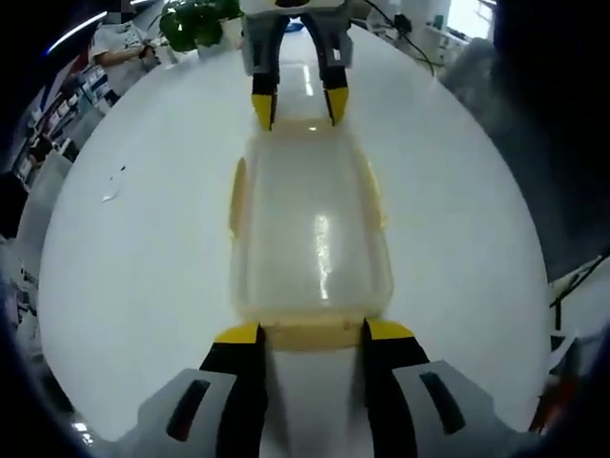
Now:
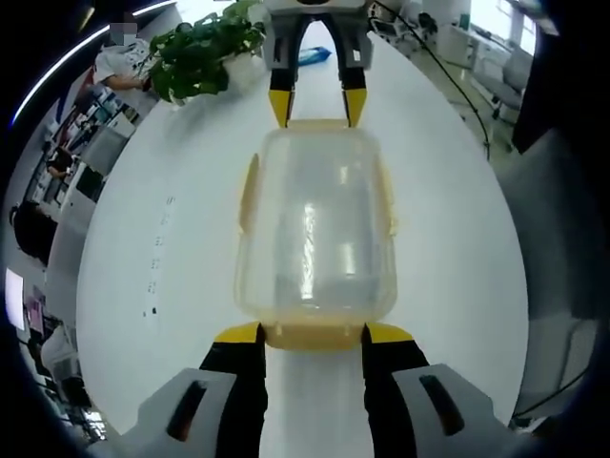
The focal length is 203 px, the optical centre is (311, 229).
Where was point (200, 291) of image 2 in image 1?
[177, 130]
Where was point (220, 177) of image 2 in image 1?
[211, 78]
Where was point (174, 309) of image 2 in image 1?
[145, 155]
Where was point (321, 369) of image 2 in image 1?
[287, 146]
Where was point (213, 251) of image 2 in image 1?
[197, 106]
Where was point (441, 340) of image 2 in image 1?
[411, 134]
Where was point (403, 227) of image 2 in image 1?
[354, 79]
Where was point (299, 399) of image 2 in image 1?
[259, 182]
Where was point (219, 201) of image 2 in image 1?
[208, 86]
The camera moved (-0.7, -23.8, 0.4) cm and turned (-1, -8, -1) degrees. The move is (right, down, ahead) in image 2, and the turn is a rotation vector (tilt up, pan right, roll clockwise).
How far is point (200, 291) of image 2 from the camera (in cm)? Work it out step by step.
Match in image 1: (177, 130)
Lens distortion: too large to triangulate
Estimated depth ≈ 24.0 cm
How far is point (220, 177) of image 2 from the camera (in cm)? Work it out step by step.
Match in image 1: (211, 78)
Lens distortion: too large to triangulate
Estimated depth ≈ 31.4 cm
